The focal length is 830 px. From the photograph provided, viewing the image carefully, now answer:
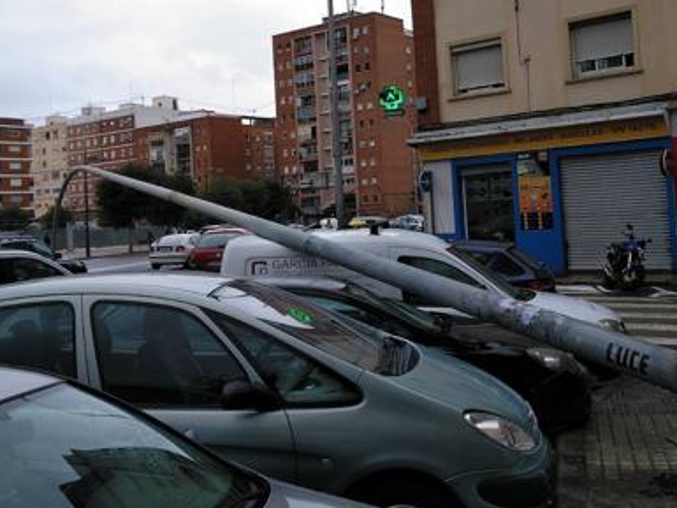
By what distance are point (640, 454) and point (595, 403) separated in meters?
1.67

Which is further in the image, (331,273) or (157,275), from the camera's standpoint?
(331,273)

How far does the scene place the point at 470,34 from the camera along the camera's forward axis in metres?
21.7

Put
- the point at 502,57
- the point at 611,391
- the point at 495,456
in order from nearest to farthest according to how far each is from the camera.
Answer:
the point at 495,456 → the point at 611,391 → the point at 502,57

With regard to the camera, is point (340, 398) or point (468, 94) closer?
point (340, 398)

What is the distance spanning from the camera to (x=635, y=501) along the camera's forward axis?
4.86 metres

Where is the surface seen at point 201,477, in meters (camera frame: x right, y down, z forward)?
(-0.45, 0.72, 2.71)

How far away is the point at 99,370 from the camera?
393cm

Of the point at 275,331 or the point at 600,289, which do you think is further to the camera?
the point at 600,289

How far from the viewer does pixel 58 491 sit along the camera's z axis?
2.27 meters

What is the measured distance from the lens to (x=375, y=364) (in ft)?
13.4

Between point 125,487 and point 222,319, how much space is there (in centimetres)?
147

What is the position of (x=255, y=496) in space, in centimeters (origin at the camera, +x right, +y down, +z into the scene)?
(-27, 78, 267)

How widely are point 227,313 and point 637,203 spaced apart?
16982 millimetres

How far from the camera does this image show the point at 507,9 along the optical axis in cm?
2102

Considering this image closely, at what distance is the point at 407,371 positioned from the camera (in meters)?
4.09

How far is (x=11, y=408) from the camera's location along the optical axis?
247 centimetres

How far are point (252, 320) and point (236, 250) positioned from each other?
5.43m

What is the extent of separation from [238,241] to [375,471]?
6.00 metres

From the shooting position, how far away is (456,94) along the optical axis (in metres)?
22.2

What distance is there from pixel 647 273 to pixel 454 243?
1054cm

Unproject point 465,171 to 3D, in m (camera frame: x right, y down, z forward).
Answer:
(3.37, -2.21, 21.97)

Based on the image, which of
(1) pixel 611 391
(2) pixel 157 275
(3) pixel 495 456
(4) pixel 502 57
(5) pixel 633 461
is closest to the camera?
(3) pixel 495 456
